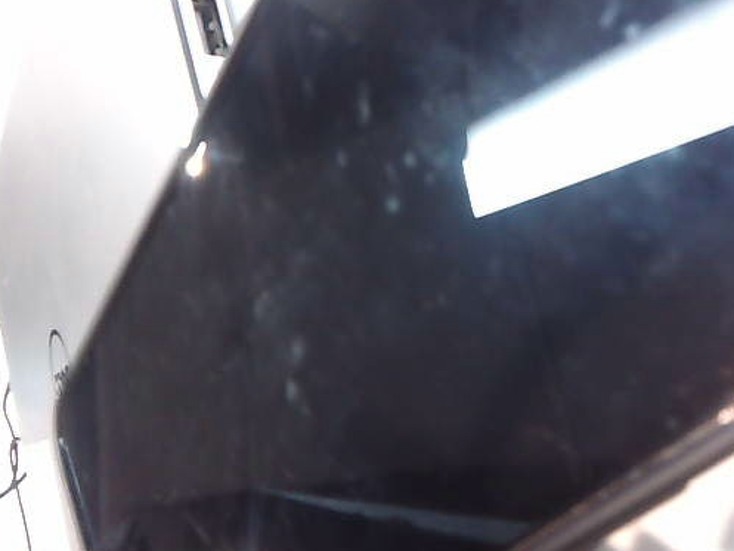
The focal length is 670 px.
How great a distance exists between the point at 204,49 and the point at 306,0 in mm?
34

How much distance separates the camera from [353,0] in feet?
0.329

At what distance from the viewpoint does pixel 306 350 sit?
123 mm

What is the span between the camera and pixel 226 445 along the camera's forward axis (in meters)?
0.148

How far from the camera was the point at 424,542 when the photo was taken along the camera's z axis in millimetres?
96

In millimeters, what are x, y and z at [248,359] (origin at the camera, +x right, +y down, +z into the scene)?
(-25, 18, 140)

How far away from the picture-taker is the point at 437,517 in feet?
0.311

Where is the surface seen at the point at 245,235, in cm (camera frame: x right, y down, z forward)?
(-2.5, -0.8, 13.7)

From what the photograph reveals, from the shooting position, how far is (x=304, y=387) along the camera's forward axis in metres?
0.124

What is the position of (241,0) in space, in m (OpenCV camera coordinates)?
(-0.023, -0.051, 0.126)

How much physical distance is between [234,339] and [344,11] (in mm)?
73

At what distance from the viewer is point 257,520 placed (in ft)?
0.451

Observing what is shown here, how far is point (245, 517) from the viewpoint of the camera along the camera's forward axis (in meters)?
0.141

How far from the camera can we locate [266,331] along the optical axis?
13.4 centimetres
